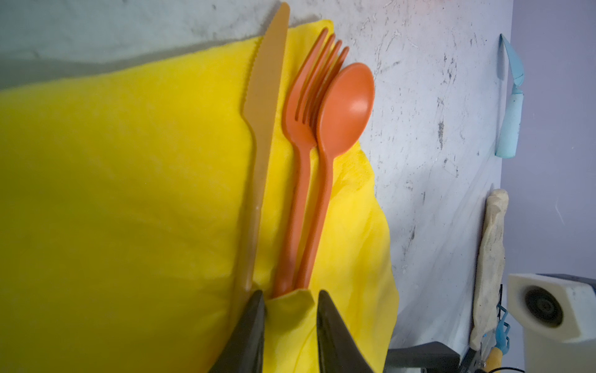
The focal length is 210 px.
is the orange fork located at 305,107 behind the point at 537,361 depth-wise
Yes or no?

No

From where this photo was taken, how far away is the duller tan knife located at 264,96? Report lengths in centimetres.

It's roughly 8.6 centimetres from the lens.

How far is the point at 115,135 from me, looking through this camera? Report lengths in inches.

Close to 2.4 inches.

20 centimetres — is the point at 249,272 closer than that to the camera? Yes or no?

Yes

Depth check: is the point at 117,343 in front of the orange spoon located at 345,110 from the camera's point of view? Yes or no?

Yes

